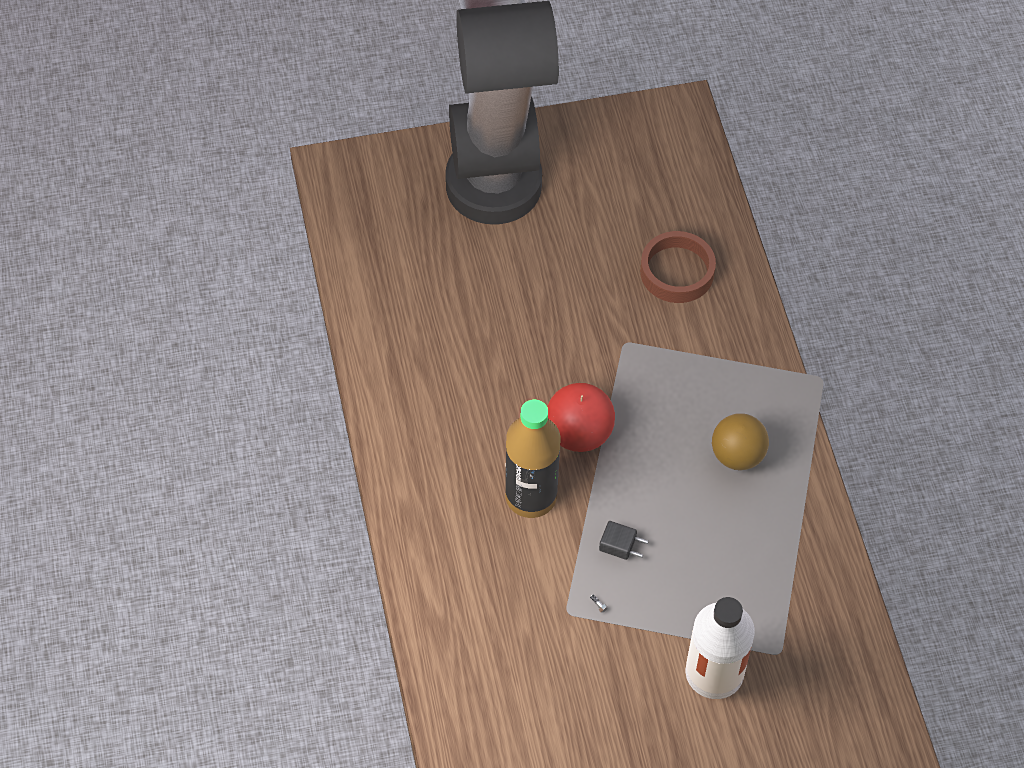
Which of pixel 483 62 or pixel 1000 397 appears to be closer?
pixel 483 62

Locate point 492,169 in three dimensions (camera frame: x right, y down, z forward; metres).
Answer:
(-0.024, -0.263, 2.647)

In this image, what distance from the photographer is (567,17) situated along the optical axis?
12.615 feet

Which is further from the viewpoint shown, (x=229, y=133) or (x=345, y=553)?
(x=229, y=133)

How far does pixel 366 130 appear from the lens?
3.706 meters

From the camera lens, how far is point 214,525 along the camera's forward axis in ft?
10.830

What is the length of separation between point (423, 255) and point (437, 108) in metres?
1.081

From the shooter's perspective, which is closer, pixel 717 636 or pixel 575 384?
pixel 717 636

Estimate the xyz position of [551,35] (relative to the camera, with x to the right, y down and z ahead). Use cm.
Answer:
(4.3, -37.8, 233.8)

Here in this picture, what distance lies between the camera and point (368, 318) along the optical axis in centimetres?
264.9

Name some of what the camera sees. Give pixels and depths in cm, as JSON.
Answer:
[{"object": "plug", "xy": [619, 540], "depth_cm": 246.7}]

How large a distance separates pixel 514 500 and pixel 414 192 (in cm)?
47.9

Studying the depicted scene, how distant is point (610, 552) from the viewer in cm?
247.4

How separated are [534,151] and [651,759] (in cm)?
75.9

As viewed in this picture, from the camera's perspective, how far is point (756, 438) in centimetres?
249.5

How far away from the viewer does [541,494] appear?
2.461 meters

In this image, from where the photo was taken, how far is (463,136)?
2.620 m

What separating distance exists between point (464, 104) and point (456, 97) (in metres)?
1.111
